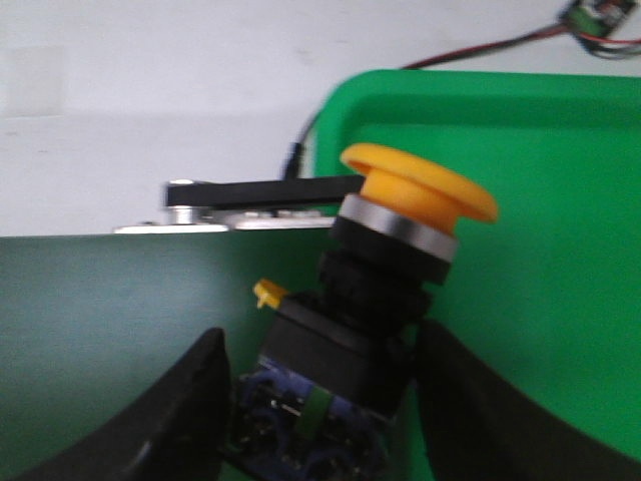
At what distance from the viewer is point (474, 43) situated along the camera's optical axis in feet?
1.008

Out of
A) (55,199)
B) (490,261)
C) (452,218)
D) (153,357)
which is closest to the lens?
(452,218)

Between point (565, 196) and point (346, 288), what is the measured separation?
0.810 ft

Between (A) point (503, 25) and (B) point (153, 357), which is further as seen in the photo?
(A) point (503, 25)

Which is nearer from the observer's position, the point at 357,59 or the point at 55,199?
the point at 55,199

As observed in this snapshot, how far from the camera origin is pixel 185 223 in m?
0.213

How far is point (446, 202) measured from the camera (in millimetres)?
108

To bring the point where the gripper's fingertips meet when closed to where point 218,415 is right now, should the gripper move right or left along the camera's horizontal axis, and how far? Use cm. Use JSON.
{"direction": "left", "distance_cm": 2.3}

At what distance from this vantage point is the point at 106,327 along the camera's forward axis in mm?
203

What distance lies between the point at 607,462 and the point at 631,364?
0.921 ft

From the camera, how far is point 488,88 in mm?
272

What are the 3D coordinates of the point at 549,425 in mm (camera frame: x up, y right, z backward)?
(-28, 34, -72)

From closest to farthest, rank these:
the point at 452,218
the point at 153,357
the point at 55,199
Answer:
1. the point at 452,218
2. the point at 153,357
3. the point at 55,199

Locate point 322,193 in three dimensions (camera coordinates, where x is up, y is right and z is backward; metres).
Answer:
(0.016, 0.002, -0.223)

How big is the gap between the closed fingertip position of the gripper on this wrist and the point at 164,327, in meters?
0.112

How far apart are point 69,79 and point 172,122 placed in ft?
0.202

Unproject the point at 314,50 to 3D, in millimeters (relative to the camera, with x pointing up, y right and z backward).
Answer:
(107, -1, -298)

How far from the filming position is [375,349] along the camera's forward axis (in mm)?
102

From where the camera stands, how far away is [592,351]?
0.294 meters

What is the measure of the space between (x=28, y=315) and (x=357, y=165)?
15.5 centimetres

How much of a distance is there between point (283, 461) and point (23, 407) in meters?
0.148

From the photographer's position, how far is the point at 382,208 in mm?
105

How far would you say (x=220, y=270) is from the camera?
211mm

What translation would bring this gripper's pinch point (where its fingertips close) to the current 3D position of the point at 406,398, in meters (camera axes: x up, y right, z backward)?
(-0.043, 0.036, -0.103)

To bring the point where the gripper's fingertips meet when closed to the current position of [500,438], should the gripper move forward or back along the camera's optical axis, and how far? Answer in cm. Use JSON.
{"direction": "back", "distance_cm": 4.8}

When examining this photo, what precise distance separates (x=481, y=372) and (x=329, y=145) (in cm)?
18.5

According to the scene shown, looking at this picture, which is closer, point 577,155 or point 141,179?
point 141,179
